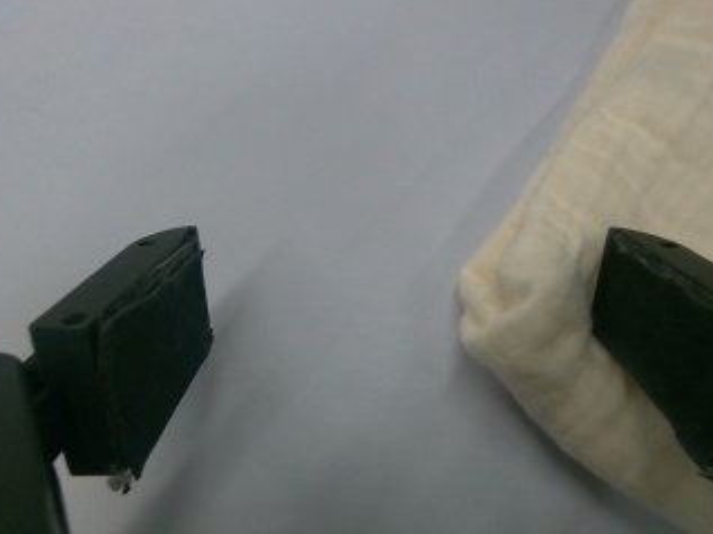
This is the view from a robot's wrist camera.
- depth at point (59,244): 12 cm
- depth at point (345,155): 13 cm
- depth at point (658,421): 9 cm
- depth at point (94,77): 14 cm
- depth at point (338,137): 13 cm
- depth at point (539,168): 13 cm
